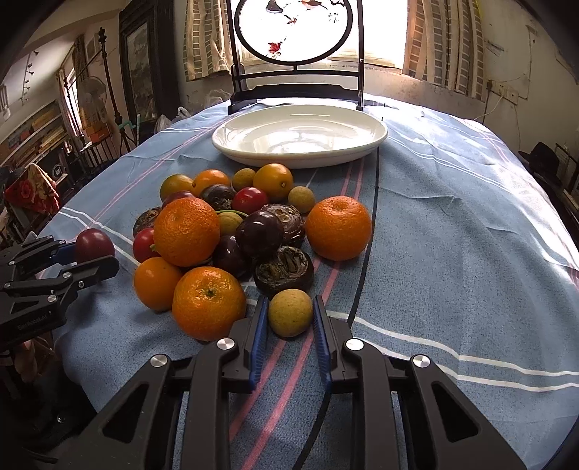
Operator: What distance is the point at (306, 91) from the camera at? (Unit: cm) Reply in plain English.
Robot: The point at (306, 91) lies at roughly 48.1 cm from the camera.
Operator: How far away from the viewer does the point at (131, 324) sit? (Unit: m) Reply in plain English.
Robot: The depth of the point at (131, 324) is 0.114 m.
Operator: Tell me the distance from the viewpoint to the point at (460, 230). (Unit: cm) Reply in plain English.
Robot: Measured from the camera, the point at (460, 230) is 15.9 cm away.
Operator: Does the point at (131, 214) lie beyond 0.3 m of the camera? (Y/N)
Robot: N
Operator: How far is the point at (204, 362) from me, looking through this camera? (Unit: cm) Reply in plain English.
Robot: The z-distance from the camera to the point at (204, 362) is 6.8 cm.
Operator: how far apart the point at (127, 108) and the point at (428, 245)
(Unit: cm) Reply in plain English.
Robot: As the crow flies, the point at (127, 108) to the point at (428, 245) is 225.7 cm.
